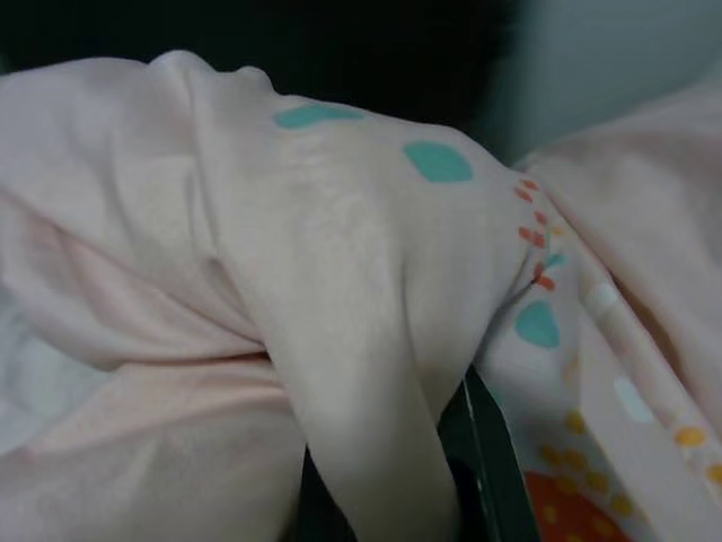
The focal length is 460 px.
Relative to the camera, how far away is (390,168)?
0.265ft

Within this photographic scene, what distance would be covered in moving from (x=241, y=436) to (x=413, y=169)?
60mm

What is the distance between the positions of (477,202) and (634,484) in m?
0.070

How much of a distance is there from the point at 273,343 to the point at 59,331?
64mm

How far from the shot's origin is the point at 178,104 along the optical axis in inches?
4.41

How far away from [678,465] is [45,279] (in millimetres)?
150

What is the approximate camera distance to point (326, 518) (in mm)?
61

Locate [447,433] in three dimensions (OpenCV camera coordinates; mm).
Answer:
(13, 25, 70)

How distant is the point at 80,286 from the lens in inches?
4.04

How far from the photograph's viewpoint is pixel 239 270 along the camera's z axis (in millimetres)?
72

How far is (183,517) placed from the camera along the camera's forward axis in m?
0.081

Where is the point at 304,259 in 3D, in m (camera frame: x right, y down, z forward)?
(-0.009, -0.002, 0.070)

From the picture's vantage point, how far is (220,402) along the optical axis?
0.093m

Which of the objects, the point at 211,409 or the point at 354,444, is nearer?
the point at 354,444

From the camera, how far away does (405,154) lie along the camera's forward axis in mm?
85

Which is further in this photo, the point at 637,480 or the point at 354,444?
the point at 637,480

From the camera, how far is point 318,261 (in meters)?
0.069

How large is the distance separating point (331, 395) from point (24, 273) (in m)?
0.084

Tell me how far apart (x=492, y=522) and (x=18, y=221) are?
0.119 meters

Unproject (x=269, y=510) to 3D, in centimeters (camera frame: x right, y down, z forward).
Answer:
(-1.7, 4.3, 8.2)
